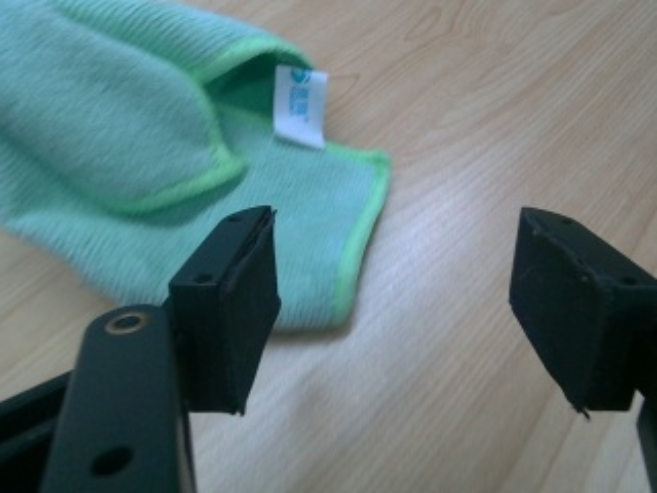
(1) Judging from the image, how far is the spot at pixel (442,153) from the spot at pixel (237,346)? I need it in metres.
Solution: 0.149m
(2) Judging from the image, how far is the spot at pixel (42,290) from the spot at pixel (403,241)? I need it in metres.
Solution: 0.139m
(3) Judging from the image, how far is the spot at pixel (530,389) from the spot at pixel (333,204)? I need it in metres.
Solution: 0.104m
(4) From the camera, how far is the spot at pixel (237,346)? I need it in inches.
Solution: 3.3in
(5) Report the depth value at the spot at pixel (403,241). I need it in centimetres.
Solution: 18.0cm
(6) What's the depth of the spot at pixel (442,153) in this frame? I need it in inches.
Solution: 7.9in
